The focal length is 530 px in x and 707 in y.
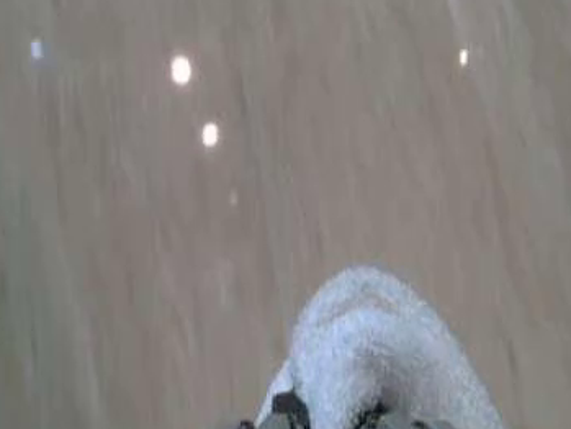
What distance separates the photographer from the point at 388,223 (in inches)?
11.58

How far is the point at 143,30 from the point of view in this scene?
30.5 centimetres

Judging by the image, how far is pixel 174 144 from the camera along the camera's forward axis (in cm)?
29.7

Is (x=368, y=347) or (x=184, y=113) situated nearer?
(x=368, y=347)

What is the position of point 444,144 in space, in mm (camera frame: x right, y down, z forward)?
(92, -30, 304)

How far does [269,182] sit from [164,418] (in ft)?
0.357

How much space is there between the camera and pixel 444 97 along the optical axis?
12.14 inches

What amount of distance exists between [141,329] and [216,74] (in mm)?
114

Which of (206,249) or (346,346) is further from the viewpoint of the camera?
(206,249)

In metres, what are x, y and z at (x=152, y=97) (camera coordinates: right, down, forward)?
(-0.073, -0.049, 0.300)

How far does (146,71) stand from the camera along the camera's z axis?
0.302 meters

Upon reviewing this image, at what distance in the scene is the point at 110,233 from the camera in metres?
0.289

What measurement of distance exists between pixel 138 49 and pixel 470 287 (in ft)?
0.695

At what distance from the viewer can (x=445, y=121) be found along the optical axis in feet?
1.005

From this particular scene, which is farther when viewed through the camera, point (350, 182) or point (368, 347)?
point (350, 182)

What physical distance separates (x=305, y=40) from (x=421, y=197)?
9.5 cm

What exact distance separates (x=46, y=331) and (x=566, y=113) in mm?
308

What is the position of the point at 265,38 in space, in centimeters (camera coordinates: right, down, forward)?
(-1.1, -7.6, 30.8)

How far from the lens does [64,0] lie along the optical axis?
12.07 inches

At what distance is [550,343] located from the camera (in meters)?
0.289

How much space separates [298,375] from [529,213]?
0.545 feet
